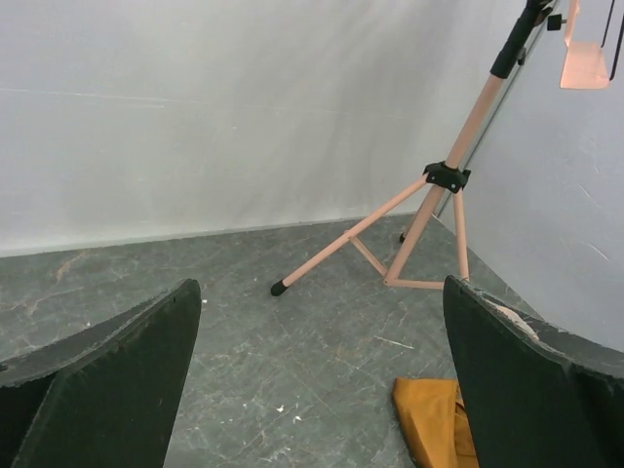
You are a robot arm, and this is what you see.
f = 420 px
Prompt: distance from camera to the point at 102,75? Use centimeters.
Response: 55.3 cm.

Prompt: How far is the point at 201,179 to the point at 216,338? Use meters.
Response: 0.273 m.

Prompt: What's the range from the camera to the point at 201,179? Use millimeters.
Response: 718 mm.

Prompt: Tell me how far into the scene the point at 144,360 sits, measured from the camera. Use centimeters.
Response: 10.4 cm.

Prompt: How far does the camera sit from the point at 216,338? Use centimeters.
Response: 59.8 cm.

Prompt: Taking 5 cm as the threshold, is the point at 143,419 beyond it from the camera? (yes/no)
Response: Yes.

